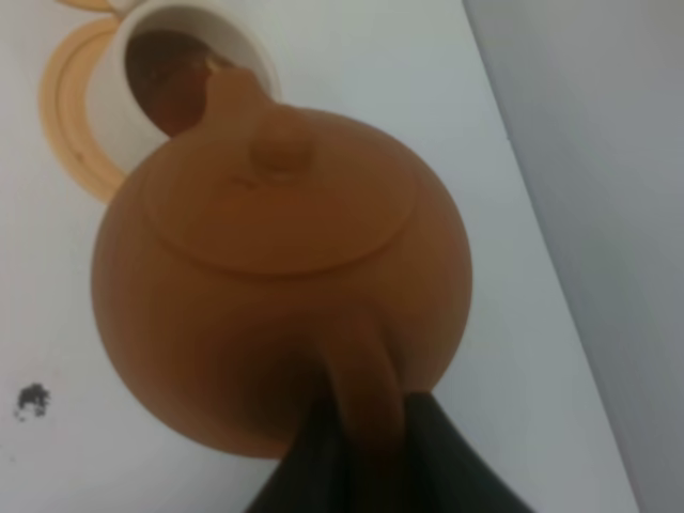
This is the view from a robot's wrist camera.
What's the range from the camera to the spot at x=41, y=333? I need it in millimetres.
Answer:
Maybe 203 millimetres.
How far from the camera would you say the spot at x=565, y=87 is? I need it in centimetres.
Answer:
It's about 36 centimetres away.
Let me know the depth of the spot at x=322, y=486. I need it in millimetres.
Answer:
Maybe 85 millimetres.
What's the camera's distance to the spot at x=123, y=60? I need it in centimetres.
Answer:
It's 19 centimetres away.
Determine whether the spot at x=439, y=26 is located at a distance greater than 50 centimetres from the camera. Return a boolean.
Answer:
False
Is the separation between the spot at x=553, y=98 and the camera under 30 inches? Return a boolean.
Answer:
True
